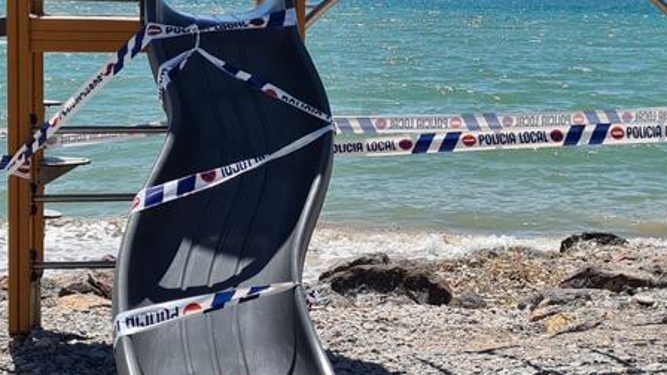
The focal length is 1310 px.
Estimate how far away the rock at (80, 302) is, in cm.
924.2
